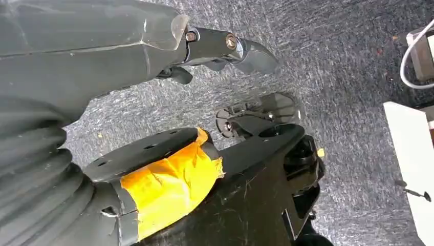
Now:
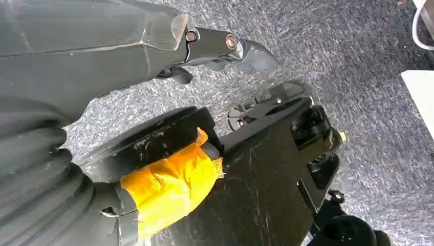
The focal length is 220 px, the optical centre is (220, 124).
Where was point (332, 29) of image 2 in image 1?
[329, 50]
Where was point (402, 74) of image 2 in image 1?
[384, 104]
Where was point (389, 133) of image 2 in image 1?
[363, 156]
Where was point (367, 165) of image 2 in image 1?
[339, 182]
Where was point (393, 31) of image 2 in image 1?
[384, 63]
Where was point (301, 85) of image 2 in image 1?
[292, 98]
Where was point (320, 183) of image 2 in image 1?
[301, 209]
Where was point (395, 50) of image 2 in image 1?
[382, 81]
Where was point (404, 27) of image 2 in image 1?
[394, 61]
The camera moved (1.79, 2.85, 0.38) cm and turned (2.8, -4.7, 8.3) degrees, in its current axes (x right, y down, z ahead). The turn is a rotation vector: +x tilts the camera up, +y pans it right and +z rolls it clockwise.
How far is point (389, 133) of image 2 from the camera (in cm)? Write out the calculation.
Same point in image 1: (363, 156)
Lens distortion: small
With the camera's turn undone = (363, 156) rotated by (-2.8, 4.7, -8.3) degrees = (395, 145)
Disparity in y = 145 − 133 = 12 px
Pixels from centre = 145 − 124 = 21 px
Depth = (focal length × move down − pixels from centre × move ahead) ÷ disparity = (220 × 2.85 − 21 × 0.38) ÷ 12 = (627 − 7.98) ÷ 12 = 619.02 ÷ 12 = 51.6 cm
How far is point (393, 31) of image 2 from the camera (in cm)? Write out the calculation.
Same point in image 1: (384, 63)
Lens distortion: small
With the camera's turn undone = (384, 63) rotated by (-2.8, 4.7, -8.3) degrees = (400, 45)
Disparity in y = 45 − 31 = 14 px
Pixels from centre = 45 − 124 = -79 px
Depth = (focal length × move down − pixels from centre × move ahead) ÷ disparity = (220 × 2.85 − (-79) × 0.38) ÷ 14 = (627 − (-30.02)) ÷ 14 = 657.02 ÷ 14 = 46.9 cm
